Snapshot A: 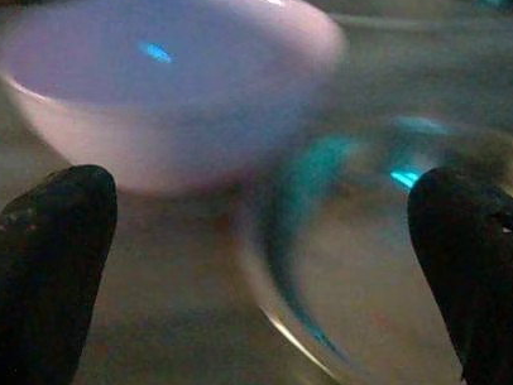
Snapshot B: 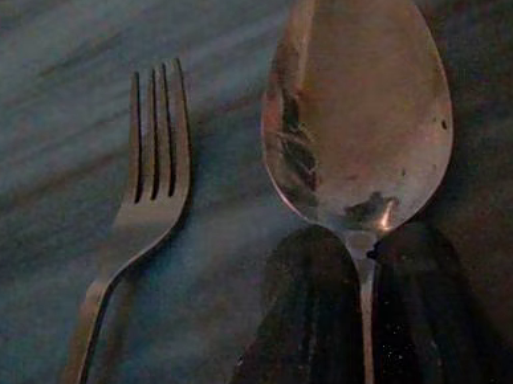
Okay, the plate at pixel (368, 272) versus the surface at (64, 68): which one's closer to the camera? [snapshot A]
The plate at pixel (368, 272).
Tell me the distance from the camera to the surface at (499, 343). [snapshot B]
Approx. 7.1 centimetres.
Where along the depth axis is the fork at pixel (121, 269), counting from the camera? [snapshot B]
Approx. 12.7 centimetres.
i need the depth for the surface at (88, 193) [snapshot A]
Approx. 8.7 centimetres.
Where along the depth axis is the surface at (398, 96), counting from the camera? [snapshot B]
Approx. 11.3 centimetres.
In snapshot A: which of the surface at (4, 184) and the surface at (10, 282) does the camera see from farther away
The surface at (4, 184).
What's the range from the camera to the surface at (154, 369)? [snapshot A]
Approx. 15.8 centimetres.
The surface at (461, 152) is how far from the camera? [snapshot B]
Approx. 10.7 centimetres.
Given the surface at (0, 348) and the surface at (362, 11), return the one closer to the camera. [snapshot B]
The surface at (362, 11).
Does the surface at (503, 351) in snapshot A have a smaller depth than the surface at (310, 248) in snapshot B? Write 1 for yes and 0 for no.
1
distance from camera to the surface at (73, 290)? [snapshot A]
Approx. 7.9 centimetres.
